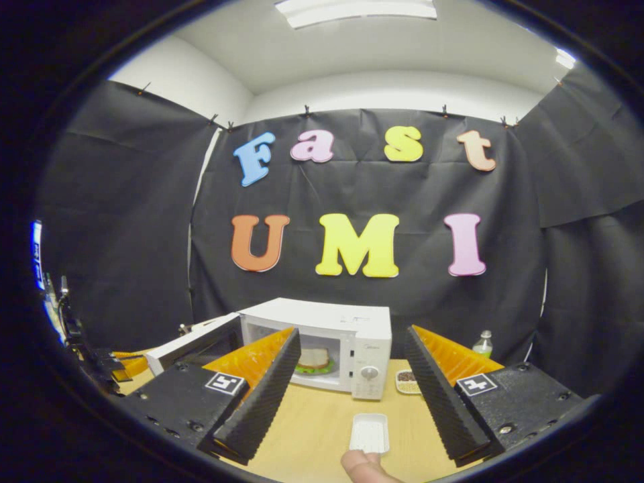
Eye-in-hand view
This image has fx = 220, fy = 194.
Prompt: From where this photo was taken, how far away is point [331, 286] (cm)? Just the number.
Response: 86.1

Prompt: need distance point [180, 177] to point [325, 84]
Answer in cm. Just the number.
Response: 162.8

Prompt: how far away is point [325, 84] from the camera in this shot
Answer in cm. Just the number.
Response: 152.2

